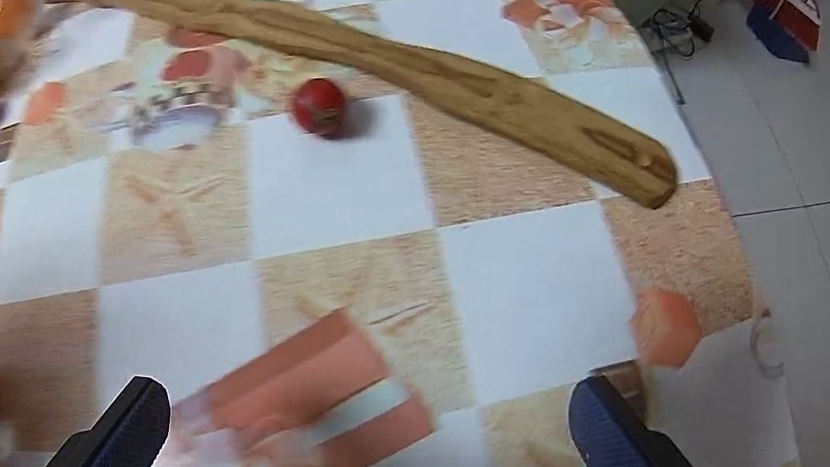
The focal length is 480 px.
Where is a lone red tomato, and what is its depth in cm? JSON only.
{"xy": [319, 106], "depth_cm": 17.2}
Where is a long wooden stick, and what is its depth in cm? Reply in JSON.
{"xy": [364, 66], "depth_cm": 19.5}
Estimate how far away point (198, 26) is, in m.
0.213
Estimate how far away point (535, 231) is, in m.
0.167
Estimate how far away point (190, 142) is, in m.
0.191
